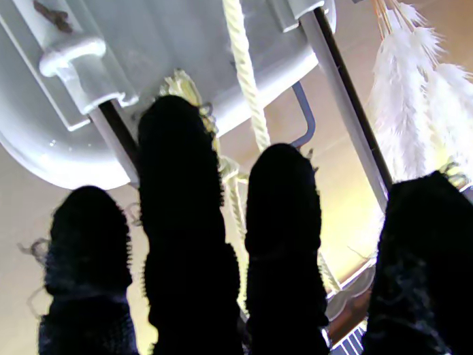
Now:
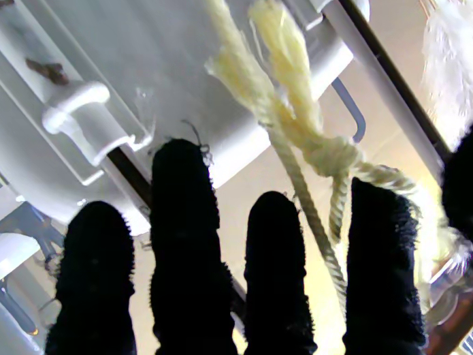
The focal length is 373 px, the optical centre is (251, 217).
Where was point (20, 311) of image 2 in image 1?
out of view
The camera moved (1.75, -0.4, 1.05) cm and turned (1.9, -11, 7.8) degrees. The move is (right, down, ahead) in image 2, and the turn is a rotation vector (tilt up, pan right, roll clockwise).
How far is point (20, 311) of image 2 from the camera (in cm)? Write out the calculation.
Same point in image 1: out of view, so can't triangulate
Estimated depth ≈ 36.7 cm
